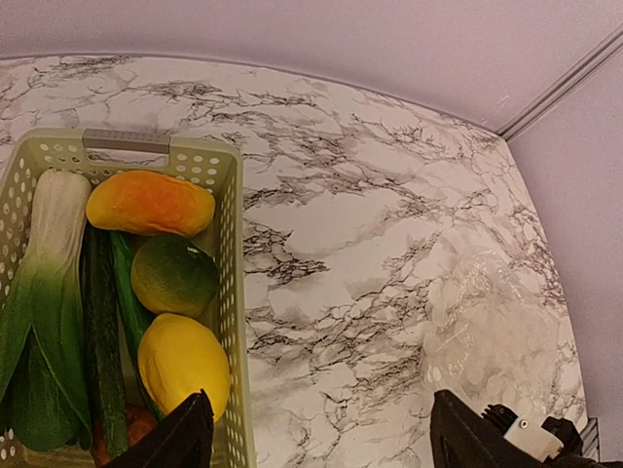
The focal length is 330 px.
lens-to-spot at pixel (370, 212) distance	16.5 inches
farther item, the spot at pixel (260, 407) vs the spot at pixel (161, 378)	The spot at pixel (260, 407)
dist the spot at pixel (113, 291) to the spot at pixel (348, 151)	13.6 inches
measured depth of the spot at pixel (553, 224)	24.4 inches
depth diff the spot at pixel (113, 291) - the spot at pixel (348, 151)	-8.4 inches
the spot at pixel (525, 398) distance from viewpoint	16.0 inches
